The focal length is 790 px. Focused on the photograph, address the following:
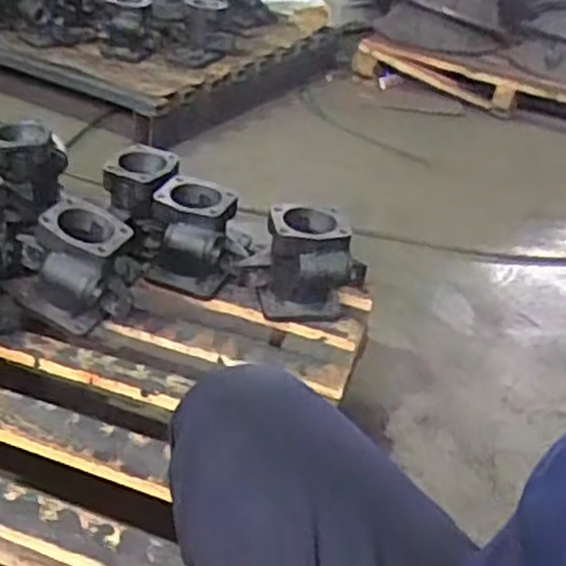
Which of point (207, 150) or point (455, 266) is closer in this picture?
point (455, 266)

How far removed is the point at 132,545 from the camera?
2.382 feet

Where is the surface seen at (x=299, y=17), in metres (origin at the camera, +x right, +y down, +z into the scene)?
(0.042, -0.740, 2.278)

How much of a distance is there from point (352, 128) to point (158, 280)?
1.085 metres

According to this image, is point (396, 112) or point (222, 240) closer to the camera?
point (222, 240)

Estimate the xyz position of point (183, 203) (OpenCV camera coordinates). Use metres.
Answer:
(-0.139, -0.110, 1.090)

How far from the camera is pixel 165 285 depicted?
1123mm

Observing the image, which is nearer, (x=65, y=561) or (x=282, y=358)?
(x=65, y=561)

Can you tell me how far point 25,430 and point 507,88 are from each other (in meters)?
1.588

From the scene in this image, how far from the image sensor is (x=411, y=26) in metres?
2.128

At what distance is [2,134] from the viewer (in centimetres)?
114.8

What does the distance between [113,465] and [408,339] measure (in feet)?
1.969

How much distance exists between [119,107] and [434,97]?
82.8cm

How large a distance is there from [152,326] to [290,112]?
116.0cm

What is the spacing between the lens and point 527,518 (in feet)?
1.183

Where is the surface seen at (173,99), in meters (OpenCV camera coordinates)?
(-0.252, -0.417, 1.812)

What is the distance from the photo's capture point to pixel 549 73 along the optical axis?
2.029 meters

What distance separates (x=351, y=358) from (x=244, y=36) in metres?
1.287

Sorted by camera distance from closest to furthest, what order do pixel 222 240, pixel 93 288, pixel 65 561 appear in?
1. pixel 65 561
2. pixel 93 288
3. pixel 222 240

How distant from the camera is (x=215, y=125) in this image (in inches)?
76.50

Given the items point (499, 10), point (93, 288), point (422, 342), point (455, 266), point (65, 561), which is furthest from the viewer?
point (499, 10)

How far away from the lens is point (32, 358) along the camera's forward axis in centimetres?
97.7

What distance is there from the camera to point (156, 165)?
1.166 metres
